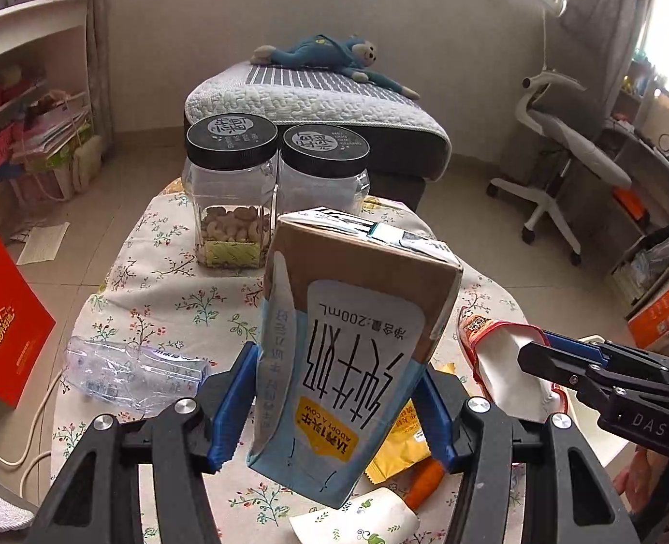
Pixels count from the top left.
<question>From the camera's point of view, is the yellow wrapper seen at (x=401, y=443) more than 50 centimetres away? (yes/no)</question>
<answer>No.</answer>
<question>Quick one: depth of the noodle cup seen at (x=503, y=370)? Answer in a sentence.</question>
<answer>The distance from the camera to the noodle cup seen at (x=503, y=370) comes out to 14.9 centimetres.</answer>
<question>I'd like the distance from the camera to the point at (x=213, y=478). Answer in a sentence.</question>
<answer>Seen from the camera, the point at (x=213, y=478) lies at a depth of 19.4 centimetres.</answer>
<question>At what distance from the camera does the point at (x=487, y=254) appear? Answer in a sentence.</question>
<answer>The distance from the camera to the point at (x=487, y=254) is 92.7 centimetres.</answer>
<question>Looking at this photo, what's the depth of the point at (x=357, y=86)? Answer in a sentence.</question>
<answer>Looking through the camera, the point at (x=357, y=86) is about 62.4 centimetres away.</answer>
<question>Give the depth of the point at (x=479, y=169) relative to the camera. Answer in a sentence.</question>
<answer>The point at (x=479, y=169) is at a depth of 135.2 centimetres.</answer>
